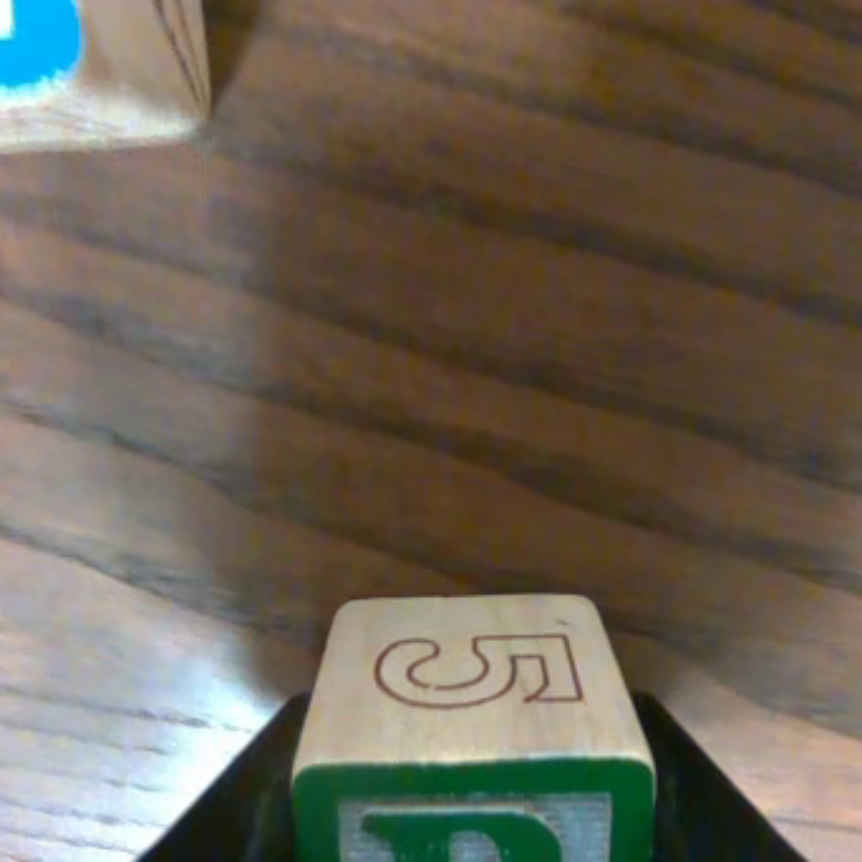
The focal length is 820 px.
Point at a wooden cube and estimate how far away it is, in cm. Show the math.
Position in the image: (472, 777)
Endpoints: (298, 751), (649, 751)
Apparent span = 649 − 298 = 351 px
Real span ≈ 3.0 cm
Distance from the camera = focal length × real span / apparent span = 820 × 3.0 / 351 = 7.0 cm
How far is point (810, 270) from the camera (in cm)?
8.5
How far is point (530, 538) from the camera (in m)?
0.09
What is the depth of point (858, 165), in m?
0.08
